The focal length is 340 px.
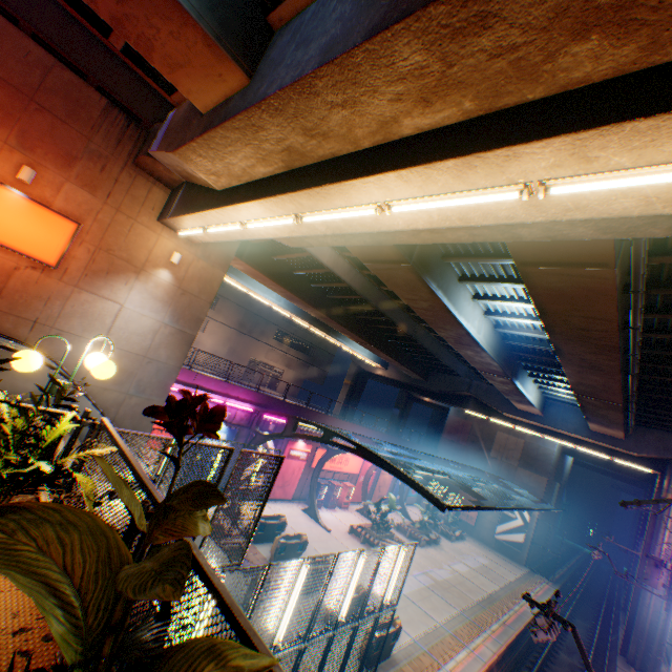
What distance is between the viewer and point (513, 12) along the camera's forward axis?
3297 millimetres

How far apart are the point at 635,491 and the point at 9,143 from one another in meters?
103

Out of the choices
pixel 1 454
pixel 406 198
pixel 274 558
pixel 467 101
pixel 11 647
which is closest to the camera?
pixel 11 647

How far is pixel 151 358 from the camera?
13281 millimetres

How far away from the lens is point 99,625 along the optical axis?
3.81ft

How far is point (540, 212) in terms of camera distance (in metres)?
4.81

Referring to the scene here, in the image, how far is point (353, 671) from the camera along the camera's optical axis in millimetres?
12117

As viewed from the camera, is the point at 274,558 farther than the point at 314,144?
Yes

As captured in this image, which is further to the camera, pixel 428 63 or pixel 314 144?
pixel 314 144

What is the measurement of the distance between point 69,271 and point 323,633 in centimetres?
1364

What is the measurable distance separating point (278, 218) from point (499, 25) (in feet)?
18.8

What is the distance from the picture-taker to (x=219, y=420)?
3.49ft

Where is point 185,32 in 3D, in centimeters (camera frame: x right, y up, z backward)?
(-269, 542, -599)

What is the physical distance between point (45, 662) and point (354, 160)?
7032 millimetres

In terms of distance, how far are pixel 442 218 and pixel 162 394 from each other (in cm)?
1279

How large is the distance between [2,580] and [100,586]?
10.7 feet

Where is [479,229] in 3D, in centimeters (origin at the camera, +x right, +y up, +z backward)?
(287, 214, -673)

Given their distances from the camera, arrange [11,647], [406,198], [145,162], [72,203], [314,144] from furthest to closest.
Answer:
1. [145,162]
2. [72,203]
3. [314,144]
4. [406,198]
5. [11,647]

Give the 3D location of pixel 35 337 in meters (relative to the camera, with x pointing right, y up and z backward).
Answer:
(-9.60, -0.05, -10.73)

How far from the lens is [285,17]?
6340 millimetres

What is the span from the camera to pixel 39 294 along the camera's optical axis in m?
10.6

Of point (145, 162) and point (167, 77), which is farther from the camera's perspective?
point (145, 162)

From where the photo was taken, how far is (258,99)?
5820mm
